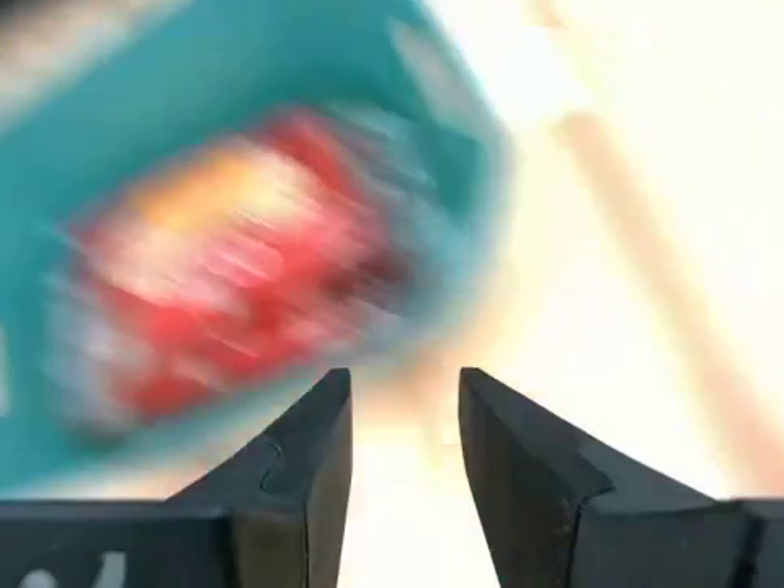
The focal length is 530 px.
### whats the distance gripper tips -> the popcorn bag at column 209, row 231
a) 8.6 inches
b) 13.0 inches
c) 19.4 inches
a

